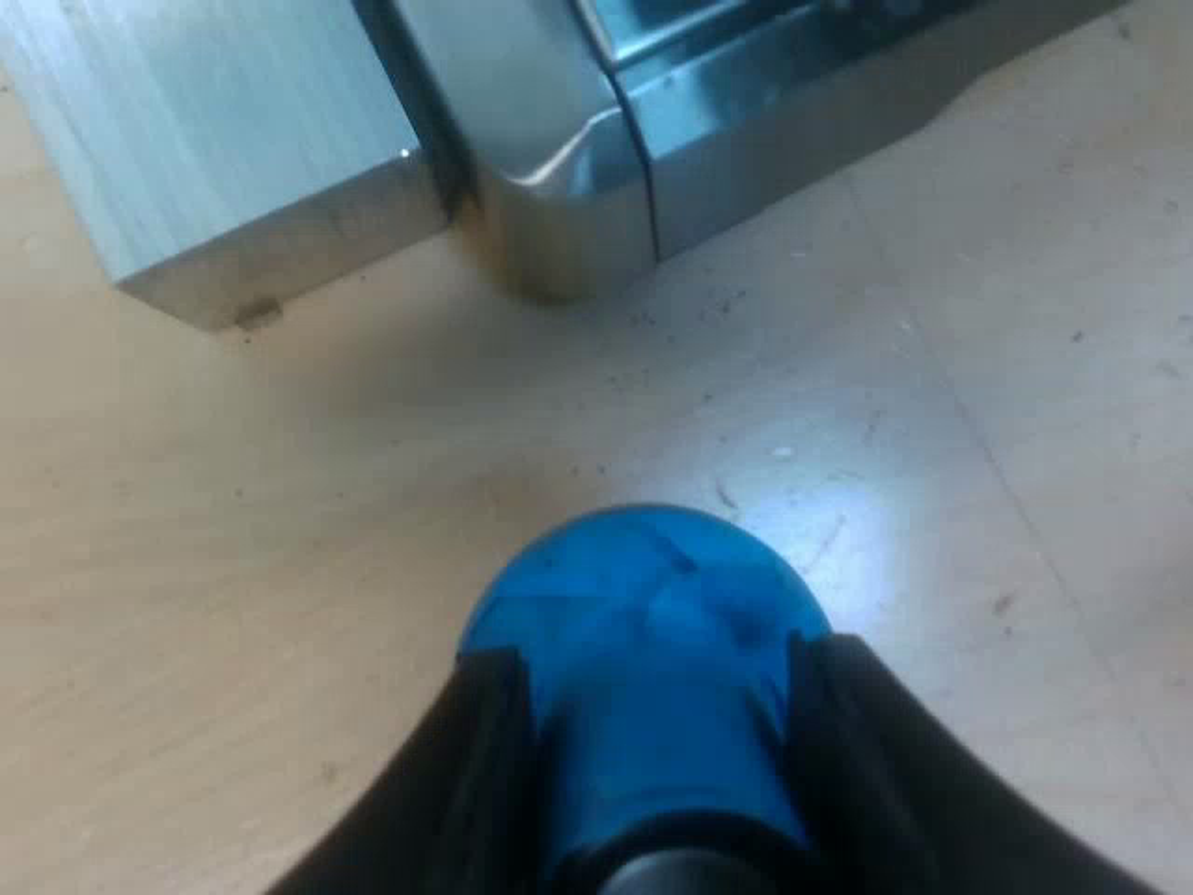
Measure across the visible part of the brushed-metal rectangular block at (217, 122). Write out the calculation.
True size ≈ 5.0 cm
Endpoints: (66, 187), (378, 54)
Apparent size = √((378 − 66)² + (187 − 54)²) = 339 px
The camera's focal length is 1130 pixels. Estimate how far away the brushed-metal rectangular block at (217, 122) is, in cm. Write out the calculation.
Distance from the camera = focal length × true size / apparent size = 1130 × 5.0 / 339 = 16.7 cm
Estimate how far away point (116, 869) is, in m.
0.217
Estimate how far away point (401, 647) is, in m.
0.221
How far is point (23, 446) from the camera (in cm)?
21.7
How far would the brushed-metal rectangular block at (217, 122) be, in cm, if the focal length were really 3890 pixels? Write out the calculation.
Distance from the camera = focal length × true size / apparent size = 3890 × 5.0 / 339 = 57.4 cm
